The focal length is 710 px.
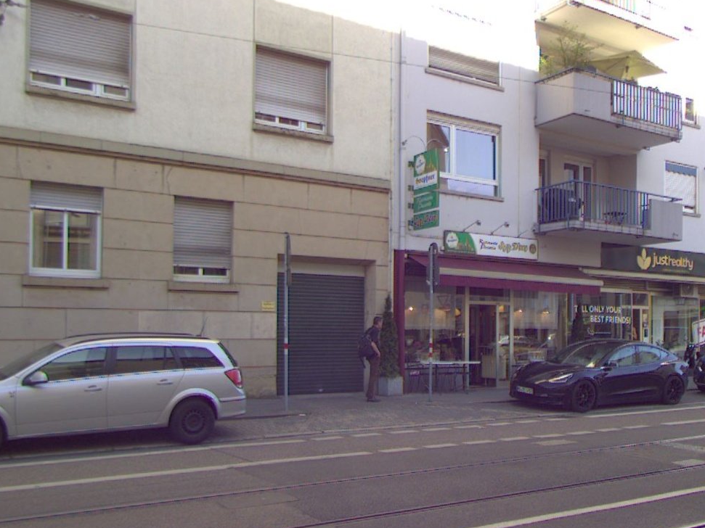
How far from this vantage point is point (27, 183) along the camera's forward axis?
530 inches

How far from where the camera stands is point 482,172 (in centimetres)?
1866

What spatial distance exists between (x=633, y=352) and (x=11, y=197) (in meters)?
12.6

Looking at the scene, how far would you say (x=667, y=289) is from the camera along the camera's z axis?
75.0ft

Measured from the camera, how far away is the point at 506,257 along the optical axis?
61.0ft

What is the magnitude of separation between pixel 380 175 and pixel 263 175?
278 centimetres

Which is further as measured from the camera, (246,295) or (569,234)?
(569,234)

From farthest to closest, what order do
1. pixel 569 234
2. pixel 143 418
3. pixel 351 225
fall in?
pixel 569 234, pixel 351 225, pixel 143 418

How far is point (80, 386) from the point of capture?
32.0 ft

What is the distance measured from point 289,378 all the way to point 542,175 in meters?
9.97

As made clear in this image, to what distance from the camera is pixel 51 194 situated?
13651 millimetres

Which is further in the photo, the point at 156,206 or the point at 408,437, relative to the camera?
the point at 156,206

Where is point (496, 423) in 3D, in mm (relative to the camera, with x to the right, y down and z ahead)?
(2391, 2541, 11523)

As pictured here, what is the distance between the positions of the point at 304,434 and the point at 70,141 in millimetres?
6975

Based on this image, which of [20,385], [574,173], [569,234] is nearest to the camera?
[20,385]

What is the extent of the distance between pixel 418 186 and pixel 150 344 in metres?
8.28

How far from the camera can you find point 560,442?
29.4ft

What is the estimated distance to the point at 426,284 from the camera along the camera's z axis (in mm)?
14961

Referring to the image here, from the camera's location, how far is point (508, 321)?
18943 millimetres

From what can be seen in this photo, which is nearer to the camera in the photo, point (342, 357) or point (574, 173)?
point (342, 357)

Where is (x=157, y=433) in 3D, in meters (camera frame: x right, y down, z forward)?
(-2.85, 2.41, 10.71)

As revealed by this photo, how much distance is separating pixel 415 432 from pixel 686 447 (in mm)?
3845

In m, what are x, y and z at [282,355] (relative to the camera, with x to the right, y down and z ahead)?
(-1.28, 1.67, 13.52)
